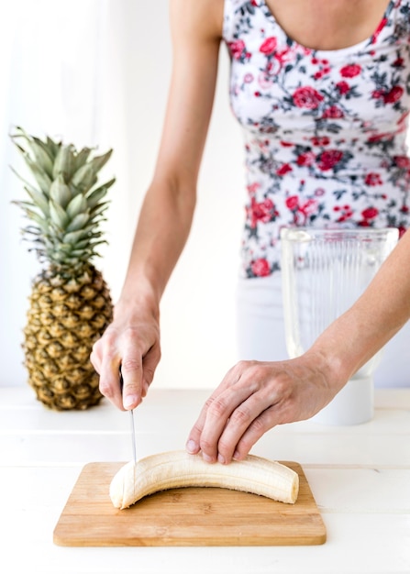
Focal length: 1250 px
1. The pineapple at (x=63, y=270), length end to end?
Roughly 0.305 meters.
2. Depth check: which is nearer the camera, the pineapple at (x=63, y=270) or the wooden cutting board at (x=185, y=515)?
The wooden cutting board.
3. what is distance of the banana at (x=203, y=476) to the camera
Roughly 1.127 meters.
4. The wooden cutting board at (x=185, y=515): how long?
Roughly 0.222 meters.
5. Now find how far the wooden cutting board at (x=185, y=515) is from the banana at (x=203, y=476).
Roughly 0.061 meters.
